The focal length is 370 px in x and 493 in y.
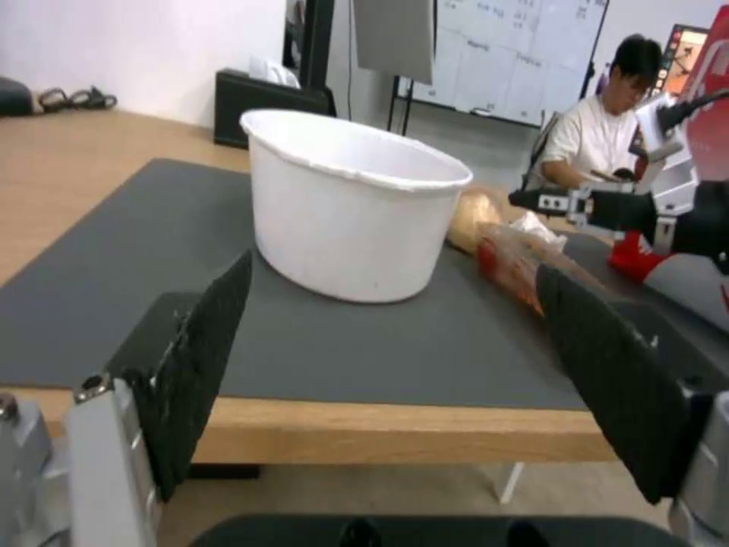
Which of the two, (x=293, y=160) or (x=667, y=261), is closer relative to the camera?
(x=293, y=160)

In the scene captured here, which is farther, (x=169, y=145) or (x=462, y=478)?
(x=462, y=478)

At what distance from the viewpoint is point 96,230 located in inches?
13.29

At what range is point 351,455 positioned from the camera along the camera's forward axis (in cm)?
23.8

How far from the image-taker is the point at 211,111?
759mm

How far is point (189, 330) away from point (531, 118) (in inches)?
136.86

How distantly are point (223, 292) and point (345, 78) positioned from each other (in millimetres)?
2946

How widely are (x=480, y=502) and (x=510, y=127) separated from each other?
2635 millimetres

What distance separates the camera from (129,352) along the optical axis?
0.081m

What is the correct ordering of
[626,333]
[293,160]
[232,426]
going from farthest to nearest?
[293,160] → [232,426] → [626,333]

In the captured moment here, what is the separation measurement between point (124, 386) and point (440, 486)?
4.336 feet

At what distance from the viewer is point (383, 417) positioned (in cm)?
24.4

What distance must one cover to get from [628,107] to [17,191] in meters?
2.477

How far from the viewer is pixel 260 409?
0.752 feet

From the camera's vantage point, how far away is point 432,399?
0.264 meters

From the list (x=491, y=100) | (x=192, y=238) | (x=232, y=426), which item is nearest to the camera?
(x=232, y=426)

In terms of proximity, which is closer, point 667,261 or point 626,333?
point 626,333

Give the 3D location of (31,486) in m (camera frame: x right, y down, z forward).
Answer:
(-0.063, 0.030, 0.069)

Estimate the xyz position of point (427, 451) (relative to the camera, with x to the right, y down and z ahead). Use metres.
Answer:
(0.042, 0.087, 0.247)

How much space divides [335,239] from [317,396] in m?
0.103

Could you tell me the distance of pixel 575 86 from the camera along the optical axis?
308.8 cm

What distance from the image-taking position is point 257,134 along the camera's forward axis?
0.973 ft

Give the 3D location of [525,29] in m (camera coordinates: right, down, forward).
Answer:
(1.250, -1.446, 2.848)
